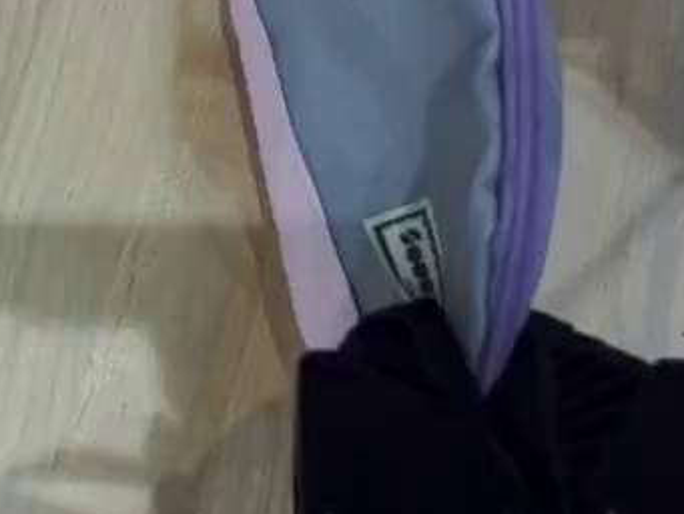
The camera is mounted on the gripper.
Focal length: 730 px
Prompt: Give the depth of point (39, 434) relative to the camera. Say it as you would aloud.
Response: nine inches

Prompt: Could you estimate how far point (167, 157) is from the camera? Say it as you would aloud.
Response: ten inches

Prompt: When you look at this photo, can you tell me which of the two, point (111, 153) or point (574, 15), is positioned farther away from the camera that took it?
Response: point (574, 15)

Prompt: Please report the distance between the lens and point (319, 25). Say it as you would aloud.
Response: eight inches

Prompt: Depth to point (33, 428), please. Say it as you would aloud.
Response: nine inches

